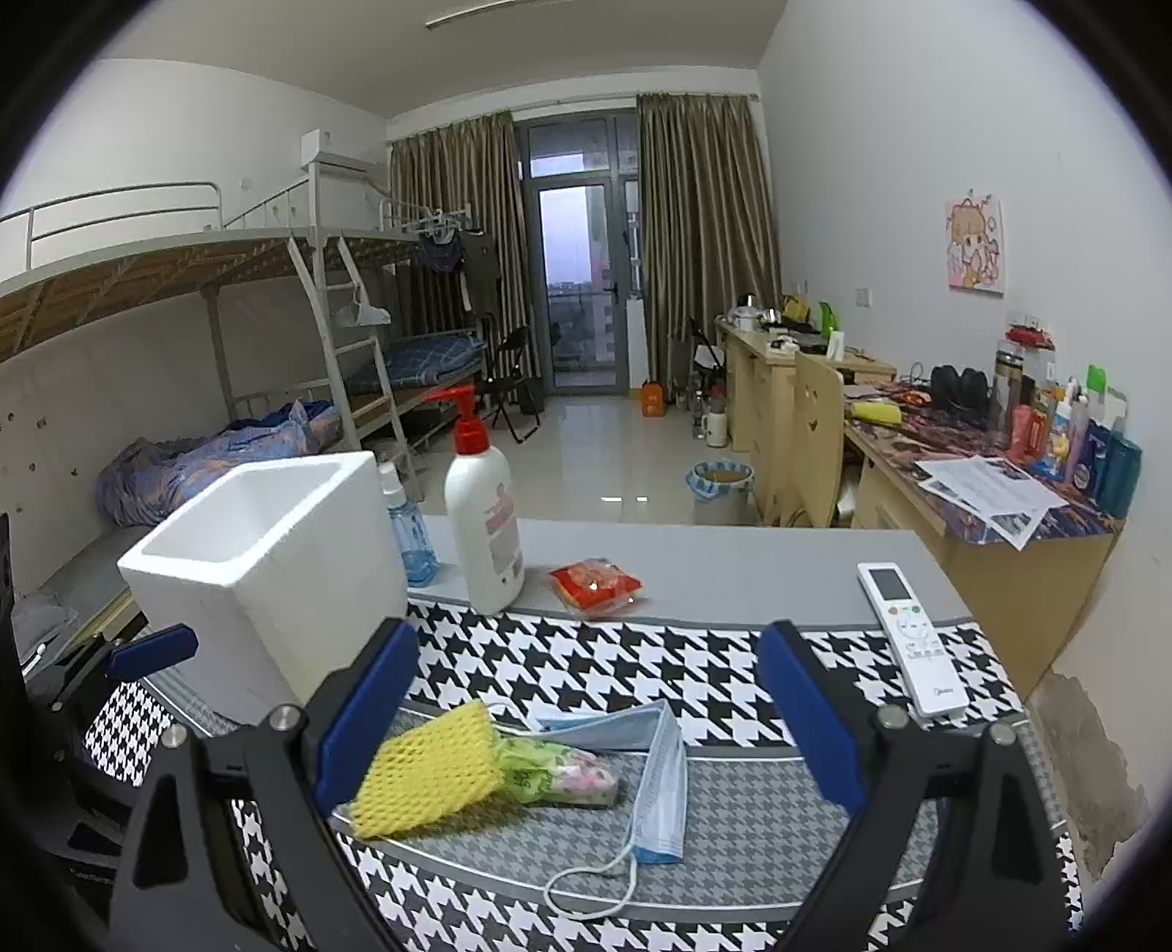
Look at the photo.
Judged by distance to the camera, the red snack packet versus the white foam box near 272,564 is farther.
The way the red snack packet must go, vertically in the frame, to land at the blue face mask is down.
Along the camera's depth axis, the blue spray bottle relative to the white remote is farther.
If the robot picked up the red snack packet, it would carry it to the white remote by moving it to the right in the frame.
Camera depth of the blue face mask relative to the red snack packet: closer.
